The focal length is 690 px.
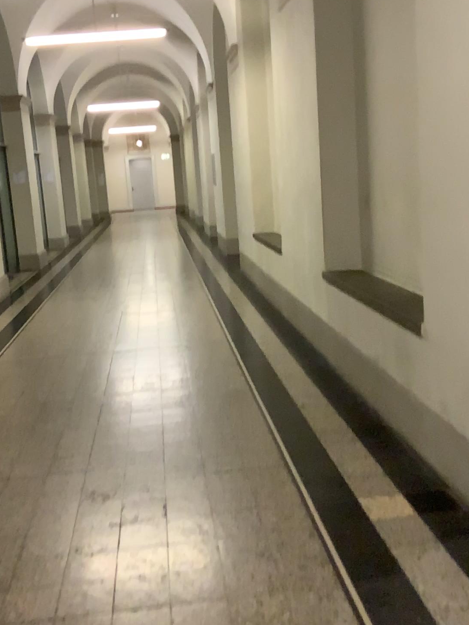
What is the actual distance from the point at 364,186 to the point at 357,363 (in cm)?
129

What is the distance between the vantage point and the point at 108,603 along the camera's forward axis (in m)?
2.46

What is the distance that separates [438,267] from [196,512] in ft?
4.90

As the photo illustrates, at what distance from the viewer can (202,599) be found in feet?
8.04

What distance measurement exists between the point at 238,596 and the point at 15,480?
1535mm

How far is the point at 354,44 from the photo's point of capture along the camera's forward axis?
4.60 m

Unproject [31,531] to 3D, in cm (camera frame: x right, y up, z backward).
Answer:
(-87, -94, -298)

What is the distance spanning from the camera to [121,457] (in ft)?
12.1

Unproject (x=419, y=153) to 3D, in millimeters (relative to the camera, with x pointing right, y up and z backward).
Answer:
(826, 710, -3067)

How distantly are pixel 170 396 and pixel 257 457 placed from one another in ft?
3.95

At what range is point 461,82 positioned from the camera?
8.54 ft

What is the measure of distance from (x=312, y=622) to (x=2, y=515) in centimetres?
155

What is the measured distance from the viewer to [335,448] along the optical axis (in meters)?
3.68

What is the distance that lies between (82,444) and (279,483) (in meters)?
1.23

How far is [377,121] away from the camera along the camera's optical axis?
4.48 meters

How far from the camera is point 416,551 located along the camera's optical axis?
8.75 feet

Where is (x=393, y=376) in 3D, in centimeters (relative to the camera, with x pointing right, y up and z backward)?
(87, -35, -385)

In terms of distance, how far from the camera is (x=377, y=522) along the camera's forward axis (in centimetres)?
290
